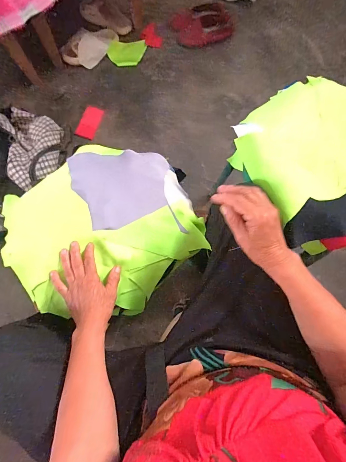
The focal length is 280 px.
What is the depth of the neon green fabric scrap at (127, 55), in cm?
110.5
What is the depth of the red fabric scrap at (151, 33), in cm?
112.9
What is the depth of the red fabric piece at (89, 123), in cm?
107.0
